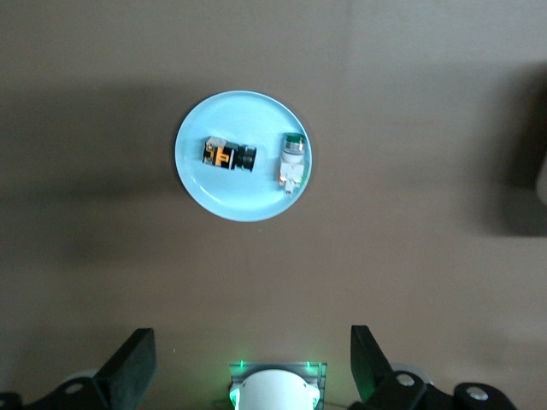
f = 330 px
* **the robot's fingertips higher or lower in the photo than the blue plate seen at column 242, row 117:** lower
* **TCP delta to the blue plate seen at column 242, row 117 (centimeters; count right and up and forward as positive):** -3.5, 15.8, 28.9
